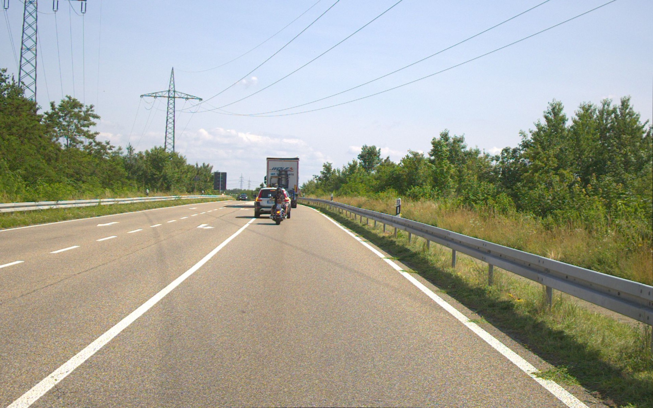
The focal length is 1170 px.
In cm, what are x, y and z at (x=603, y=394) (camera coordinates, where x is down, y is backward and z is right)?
(144, -867, 208)

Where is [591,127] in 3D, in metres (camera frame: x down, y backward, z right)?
(-4.25, -68.94, 15.83)

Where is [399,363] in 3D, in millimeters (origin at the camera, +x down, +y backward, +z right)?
(1426, -10227, 655)

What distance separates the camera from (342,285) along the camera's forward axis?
18.1m

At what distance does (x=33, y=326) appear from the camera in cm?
1228

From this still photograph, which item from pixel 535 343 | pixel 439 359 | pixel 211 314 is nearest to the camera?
pixel 439 359

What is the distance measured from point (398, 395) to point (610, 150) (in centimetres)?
6278

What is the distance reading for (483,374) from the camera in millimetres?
9530

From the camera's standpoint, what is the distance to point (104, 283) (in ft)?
58.1

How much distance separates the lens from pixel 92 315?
531 inches

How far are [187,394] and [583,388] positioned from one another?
303cm

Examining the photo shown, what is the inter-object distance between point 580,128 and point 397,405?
226 ft

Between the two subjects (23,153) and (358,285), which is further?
(23,153)

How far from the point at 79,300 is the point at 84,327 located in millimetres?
2933

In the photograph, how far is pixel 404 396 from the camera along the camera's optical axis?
8.60 metres

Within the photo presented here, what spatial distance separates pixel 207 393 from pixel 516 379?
2.56 m

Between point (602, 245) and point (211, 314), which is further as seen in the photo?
point (602, 245)

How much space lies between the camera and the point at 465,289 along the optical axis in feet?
56.1

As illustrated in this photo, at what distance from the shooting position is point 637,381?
29.2 ft

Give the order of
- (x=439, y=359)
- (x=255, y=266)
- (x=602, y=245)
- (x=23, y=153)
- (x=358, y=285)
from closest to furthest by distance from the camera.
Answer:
1. (x=439, y=359)
2. (x=358, y=285)
3. (x=255, y=266)
4. (x=602, y=245)
5. (x=23, y=153)

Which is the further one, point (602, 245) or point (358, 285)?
point (602, 245)

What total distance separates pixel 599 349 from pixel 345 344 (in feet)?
7.96

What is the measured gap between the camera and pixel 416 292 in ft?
56.2
